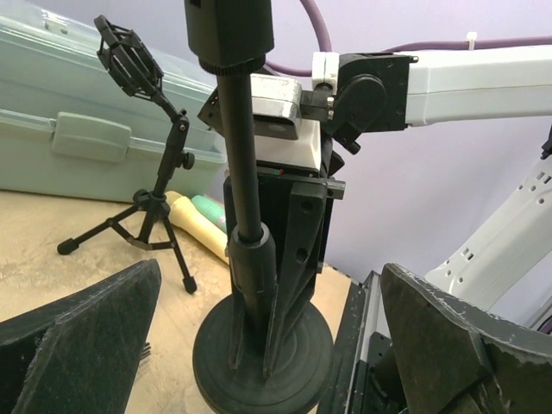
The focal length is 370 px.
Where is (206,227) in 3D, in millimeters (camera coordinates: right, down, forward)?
(-108, 32, 585)

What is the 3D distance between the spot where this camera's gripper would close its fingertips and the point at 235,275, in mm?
57

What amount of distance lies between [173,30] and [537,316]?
87.3cm

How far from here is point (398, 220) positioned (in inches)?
27.76

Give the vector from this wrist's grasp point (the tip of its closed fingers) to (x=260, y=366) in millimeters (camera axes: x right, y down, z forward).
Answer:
(-8, 83, 103)

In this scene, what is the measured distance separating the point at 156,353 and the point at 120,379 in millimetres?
308

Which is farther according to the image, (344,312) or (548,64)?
(344,312)

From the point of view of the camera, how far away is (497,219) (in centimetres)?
37.7

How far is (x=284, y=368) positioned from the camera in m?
0.259

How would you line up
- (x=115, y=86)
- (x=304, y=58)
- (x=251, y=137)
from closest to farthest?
(x=251, y=137) < (x=115, y=86) < (x=304, y=58)

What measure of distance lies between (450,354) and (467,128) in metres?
0.625

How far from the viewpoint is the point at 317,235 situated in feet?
0.832

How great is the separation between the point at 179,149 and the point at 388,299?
1.205 feet

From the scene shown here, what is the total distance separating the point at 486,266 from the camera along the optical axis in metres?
0.372

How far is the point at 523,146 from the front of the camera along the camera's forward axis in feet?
1.947

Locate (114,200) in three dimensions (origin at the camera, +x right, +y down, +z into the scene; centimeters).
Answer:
(-25.1, -1.0, 58.5)

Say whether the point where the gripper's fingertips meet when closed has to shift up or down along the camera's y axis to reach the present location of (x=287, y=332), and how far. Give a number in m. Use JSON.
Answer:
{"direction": "down", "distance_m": 0.061}

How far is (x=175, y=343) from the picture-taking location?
0.414 meters

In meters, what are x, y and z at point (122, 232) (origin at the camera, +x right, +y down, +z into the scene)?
(-0.197, 0.033, 0.483)

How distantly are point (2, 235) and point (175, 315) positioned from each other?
0.734ft

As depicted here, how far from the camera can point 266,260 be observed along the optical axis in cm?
19.0

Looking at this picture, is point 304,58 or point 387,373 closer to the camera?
point 387,373

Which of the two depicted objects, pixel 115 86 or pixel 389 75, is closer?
pixel 389 75

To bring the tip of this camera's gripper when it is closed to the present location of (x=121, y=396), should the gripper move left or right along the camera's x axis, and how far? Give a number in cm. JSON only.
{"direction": "left", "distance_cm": 4.5}

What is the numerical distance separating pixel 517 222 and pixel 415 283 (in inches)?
12.28

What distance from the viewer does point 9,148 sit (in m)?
0.471

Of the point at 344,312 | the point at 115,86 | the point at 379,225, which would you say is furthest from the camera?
the point at 379,225
